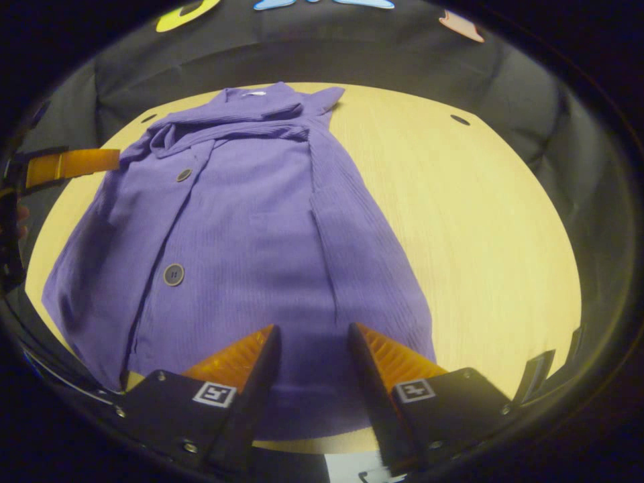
Query: Which one is less deep in the scene, the counter at (484, 221) or the spot at (166, 279)?
Result: The spot at (166, 279).
Query: Guess how far the spot at (229, 215) is from the lens.
Result: 16.7 cm.
Query: Give me the range from the camera to the spot at (469, 139).
Result: 31.3 cm.
Query: Hey, which is nearer the camera, the spot at (454, 308) or the spot at (150, 164)?
Result: The spot at (454, 308).
Query: What's the depth of the spot at (225, 106) in this frame?
Result: 29.5 cm.
Query: Give me the direct distance from the counter at (484, 221) to the spot at (150, 164).
Result: 43.7 cm.
